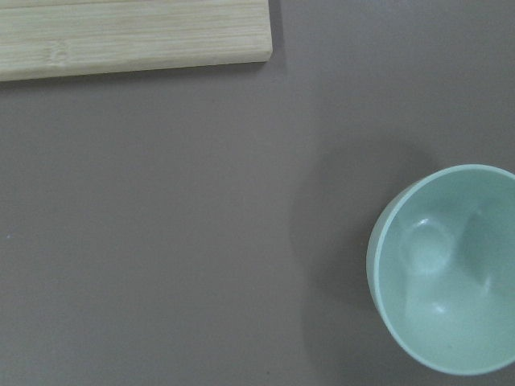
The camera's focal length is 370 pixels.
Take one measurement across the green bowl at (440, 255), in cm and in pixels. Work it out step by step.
Real span ≈ 12.8 cm
Opposite edges: (440, 170), (440, 371)
Span in pixels = 371 − 170 = 201 px
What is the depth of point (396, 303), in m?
0.279
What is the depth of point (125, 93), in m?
0.265
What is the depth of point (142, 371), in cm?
27.4
